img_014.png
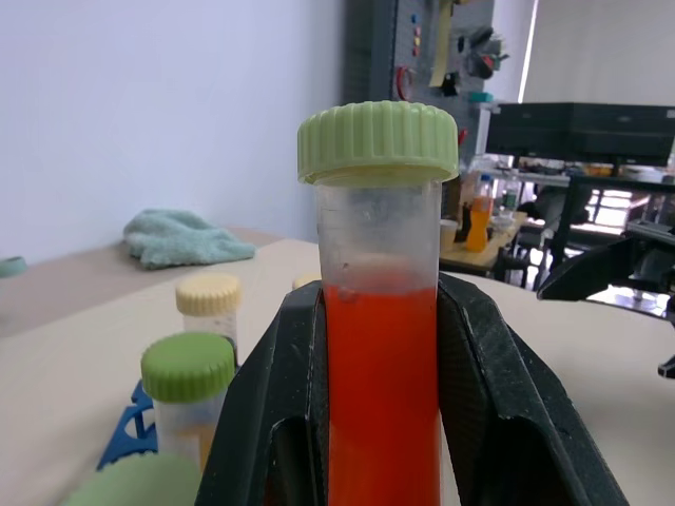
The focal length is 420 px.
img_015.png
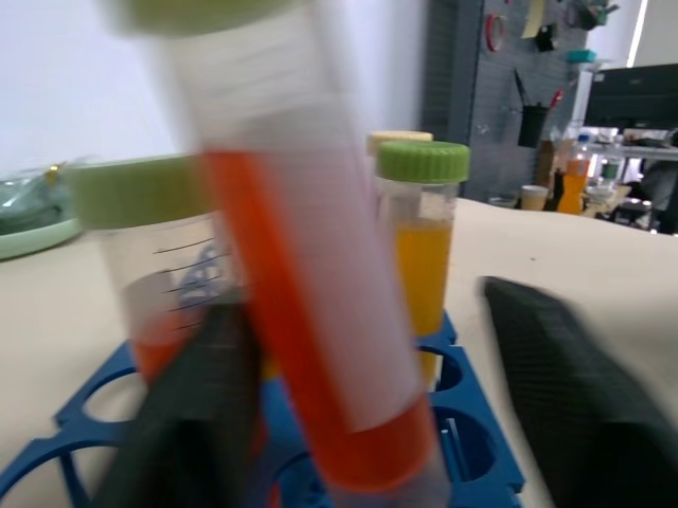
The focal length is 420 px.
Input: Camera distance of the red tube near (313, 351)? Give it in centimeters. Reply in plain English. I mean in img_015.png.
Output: About 8 cm.
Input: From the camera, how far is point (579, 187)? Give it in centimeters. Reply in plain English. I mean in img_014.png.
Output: Roughly 132 cm from the viewpoint.
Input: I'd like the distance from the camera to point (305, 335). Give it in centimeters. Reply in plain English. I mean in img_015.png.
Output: Roughly 8 cm.
